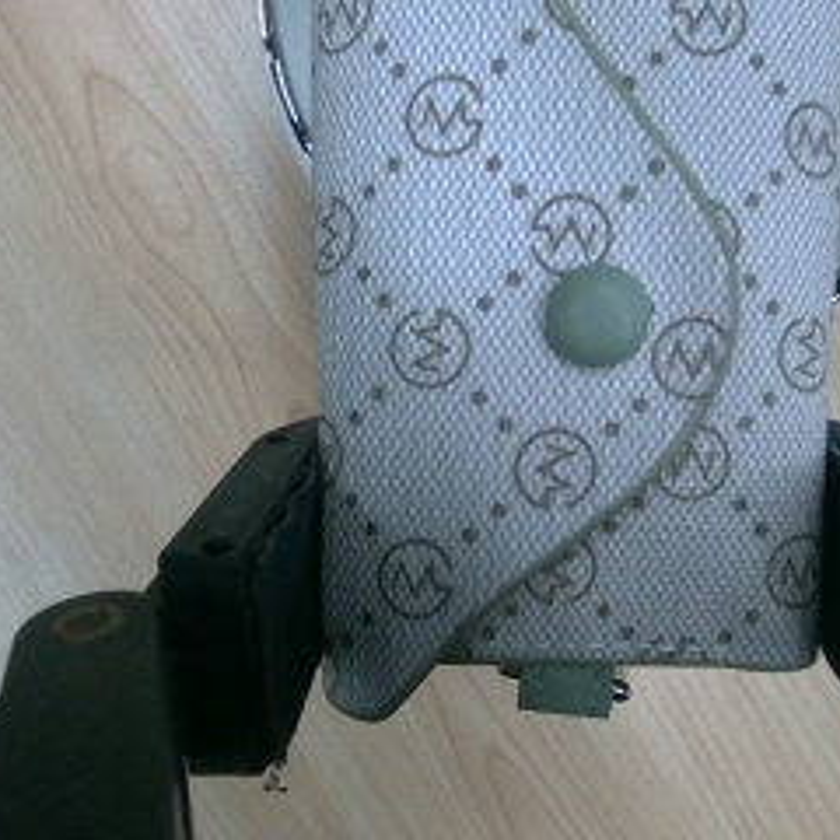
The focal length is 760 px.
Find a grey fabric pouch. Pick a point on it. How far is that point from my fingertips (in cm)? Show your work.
Where the fingertips would meet: pixel (559, 463), depth: about 11.2 cm
Grey fabric pouch: pixel (572, 316), depth: about 7.7 cm
Forward = object depth - fingertip depth = 7.7 - 11.2 = -3.5 cm
Right of the fingertips: about -0.1 cm
Down from the fingertips: about -1.7 cm
Straight-line distance = sqrt(forward^2 + right^2 + down^2) = sqrt((-3.5)^2 + (-0.1)^2 + (-1.7)^2) = 3.9 cm
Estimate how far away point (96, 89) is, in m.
0.189
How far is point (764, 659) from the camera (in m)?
0.084
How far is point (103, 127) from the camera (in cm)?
19.1
